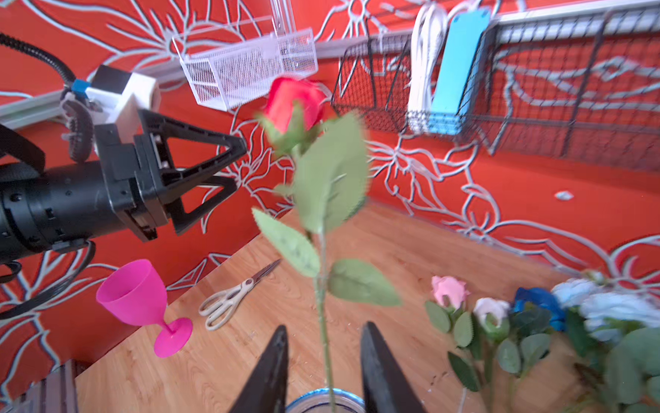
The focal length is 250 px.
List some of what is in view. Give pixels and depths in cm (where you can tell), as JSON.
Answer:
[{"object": "pink goblet", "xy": [134, 293], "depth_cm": 40.5}, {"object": "red rose", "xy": [291, 96]}]

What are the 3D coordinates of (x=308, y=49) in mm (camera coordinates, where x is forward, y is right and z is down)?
(542, -50, -329)

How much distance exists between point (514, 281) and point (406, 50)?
453mm

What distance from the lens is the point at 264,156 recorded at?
0.722 meters

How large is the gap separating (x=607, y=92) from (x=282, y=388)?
0.508m

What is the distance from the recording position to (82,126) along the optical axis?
0.192 metres

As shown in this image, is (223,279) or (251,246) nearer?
(223,279)

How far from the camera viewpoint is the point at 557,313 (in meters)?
0.389

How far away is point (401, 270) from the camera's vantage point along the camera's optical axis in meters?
0.544

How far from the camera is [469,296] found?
477mm

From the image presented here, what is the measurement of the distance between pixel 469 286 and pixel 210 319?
0.517 meters

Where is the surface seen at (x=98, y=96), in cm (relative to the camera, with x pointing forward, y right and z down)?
(21.1, -20.2, -9.0)

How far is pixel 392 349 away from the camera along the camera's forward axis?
1.416 feet

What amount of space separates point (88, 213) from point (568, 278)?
686 mm

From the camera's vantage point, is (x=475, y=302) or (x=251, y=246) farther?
(x=251, y=246)

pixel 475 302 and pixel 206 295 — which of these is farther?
pixel 206 295

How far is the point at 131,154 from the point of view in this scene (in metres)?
0.177

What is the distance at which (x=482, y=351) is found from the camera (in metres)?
0.386
